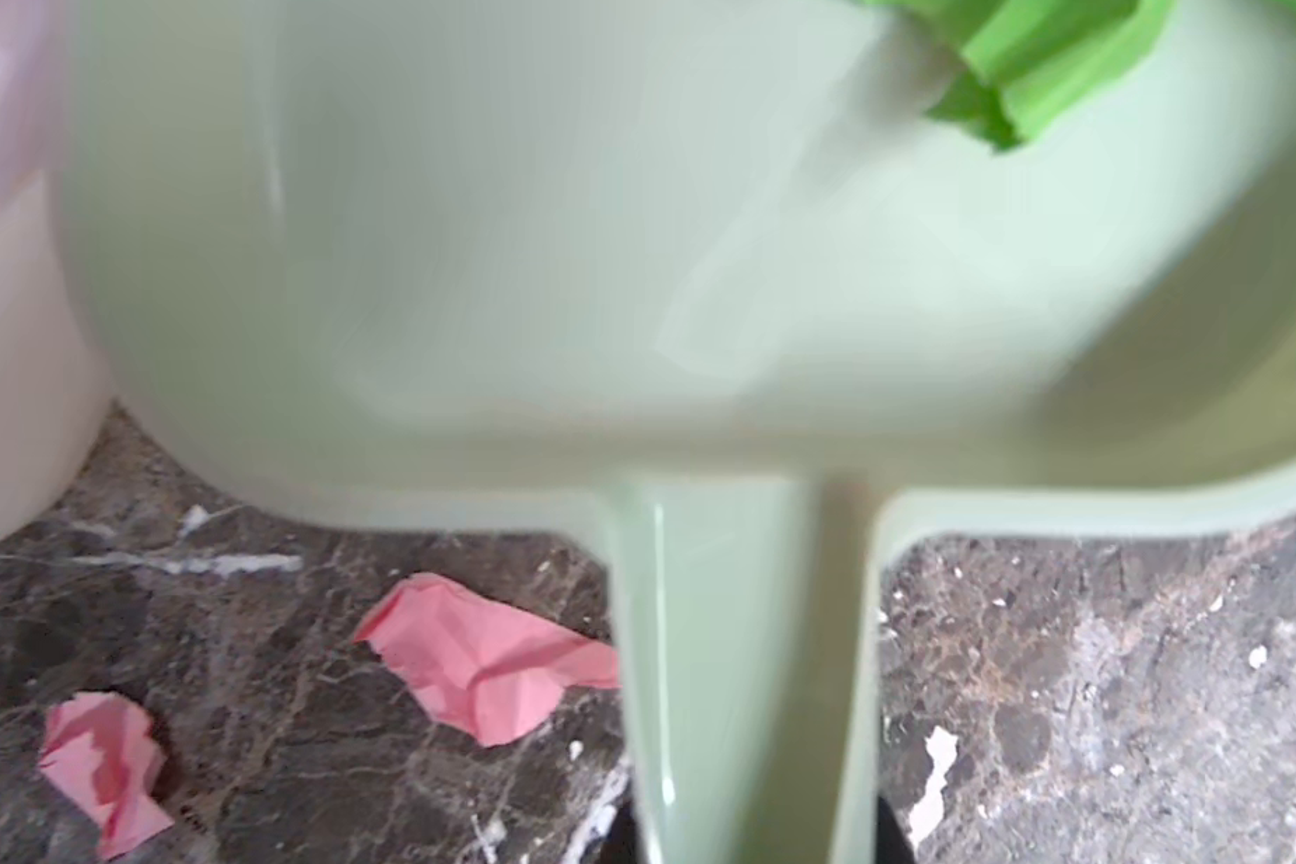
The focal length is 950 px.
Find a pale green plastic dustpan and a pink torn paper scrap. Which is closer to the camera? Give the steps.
Pale green plastic dustpan: at (532, 235), depth ~ 9.9 cm
Pink torn paper scrap: at (476, 656), depth ~ 28.6 cm
Depths: 9.9 < 28.6
Closer: pale green plastic dustpan
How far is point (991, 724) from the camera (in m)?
0.270
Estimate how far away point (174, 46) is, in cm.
9.0
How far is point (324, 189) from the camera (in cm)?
10.0
